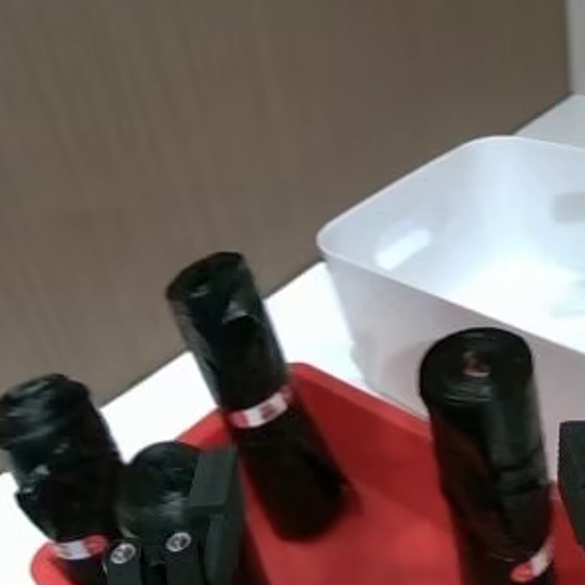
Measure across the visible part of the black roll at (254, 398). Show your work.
Real size ≈ 3.5 cm
Edges: (225, 412), (290, 383)
Size in pixels = √((290 - 225)² + (412 - 383)²) = 71 px
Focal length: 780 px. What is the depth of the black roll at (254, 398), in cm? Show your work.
Distance = focal length · real size / size in pixels = 780 · 3.5 / 71 = 38.5 cm
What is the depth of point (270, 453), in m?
0.399
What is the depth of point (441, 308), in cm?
42.4
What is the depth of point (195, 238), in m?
0.603
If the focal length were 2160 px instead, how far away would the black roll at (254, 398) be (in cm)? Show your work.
Distance = focal length · real size / size in pixels = 2160 · 3.5 / 71 = 106.5 cm
